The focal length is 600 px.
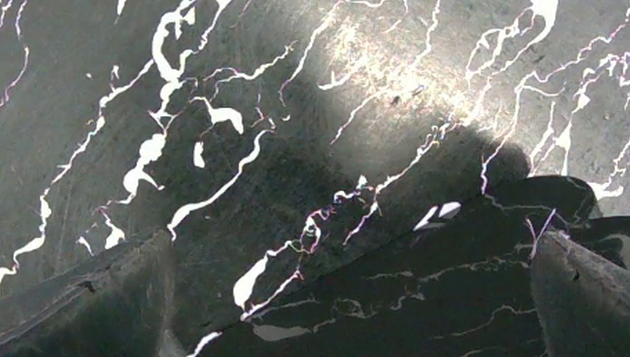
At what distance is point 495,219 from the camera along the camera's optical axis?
10.61 inches

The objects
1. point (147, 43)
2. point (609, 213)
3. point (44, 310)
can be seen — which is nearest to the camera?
point (44, 310)

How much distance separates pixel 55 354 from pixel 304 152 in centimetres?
18.7

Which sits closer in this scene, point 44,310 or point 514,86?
point 44,310

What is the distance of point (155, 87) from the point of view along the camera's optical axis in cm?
25.4

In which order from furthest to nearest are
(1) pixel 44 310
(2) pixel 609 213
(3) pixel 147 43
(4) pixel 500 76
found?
(2) pixel 609 213 → (4) pixel 500 76 → (3) pixel 147 43 → (1) pixel 44 310

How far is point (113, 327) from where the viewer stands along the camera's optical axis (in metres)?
0.109

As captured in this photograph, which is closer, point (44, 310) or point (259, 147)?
point (44, 310)

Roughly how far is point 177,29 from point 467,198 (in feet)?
0.497

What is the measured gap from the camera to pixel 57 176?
25.9cm

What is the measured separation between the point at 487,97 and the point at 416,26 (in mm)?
47

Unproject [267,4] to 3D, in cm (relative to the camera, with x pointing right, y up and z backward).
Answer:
(-1.9, 7.2, -24.9)

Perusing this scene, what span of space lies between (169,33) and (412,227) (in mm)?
139

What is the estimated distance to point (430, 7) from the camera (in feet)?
0.843

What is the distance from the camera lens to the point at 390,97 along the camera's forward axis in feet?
0.871

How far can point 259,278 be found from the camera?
281mm

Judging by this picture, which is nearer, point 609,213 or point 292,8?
point 292,8

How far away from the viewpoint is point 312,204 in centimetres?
27.5

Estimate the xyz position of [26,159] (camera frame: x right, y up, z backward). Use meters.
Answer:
(-0.119, 0.008, -0.256)

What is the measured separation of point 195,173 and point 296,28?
76mm

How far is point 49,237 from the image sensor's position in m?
0.266

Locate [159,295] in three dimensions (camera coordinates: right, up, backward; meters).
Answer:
(-0.035, -0.027, -0.140)

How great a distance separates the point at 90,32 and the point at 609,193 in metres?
0.252
